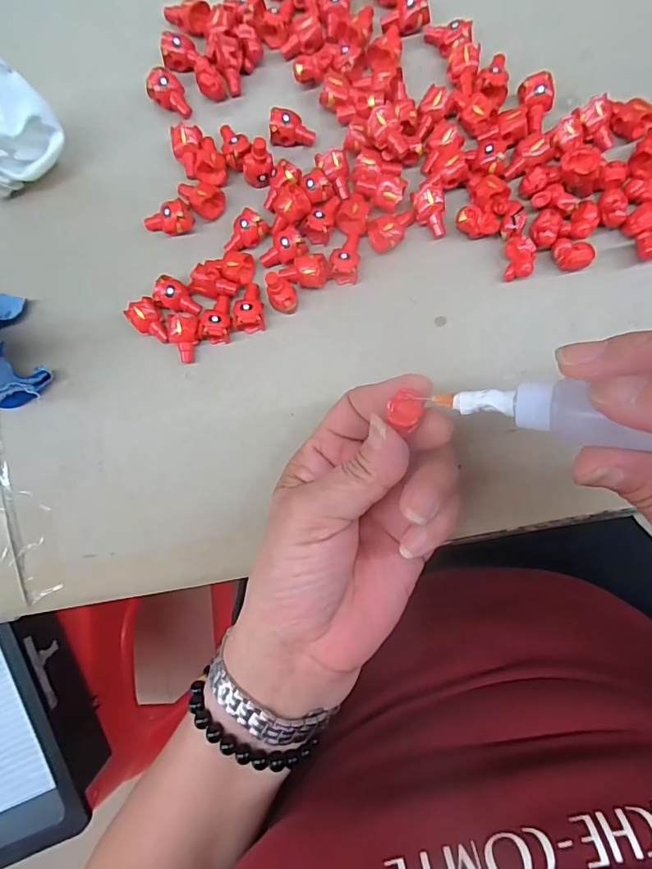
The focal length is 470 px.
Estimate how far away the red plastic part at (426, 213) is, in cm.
24.8
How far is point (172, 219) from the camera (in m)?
0.250
